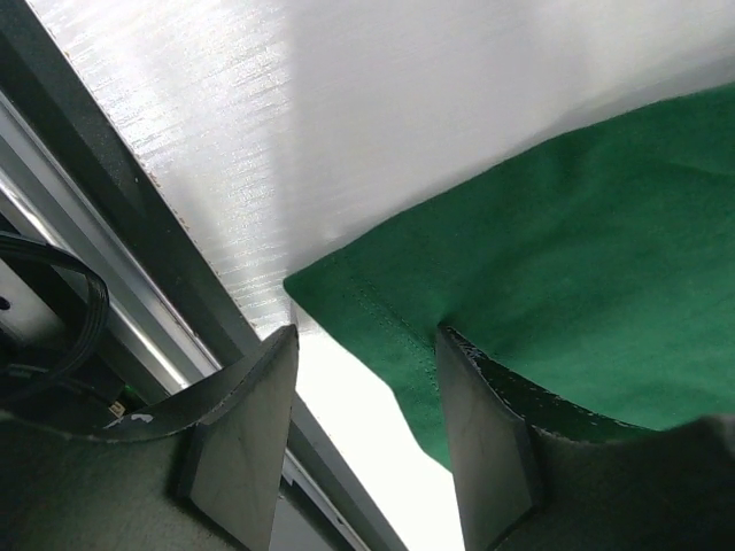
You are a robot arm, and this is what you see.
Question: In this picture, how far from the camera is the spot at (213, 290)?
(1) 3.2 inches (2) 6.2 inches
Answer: 2

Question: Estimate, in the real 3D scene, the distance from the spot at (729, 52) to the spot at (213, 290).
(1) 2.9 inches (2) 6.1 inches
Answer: 2

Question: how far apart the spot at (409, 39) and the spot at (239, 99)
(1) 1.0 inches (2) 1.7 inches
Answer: 2

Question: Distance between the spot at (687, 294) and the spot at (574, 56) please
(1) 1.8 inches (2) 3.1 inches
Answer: 2

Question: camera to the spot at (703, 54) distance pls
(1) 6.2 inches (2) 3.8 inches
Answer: 2

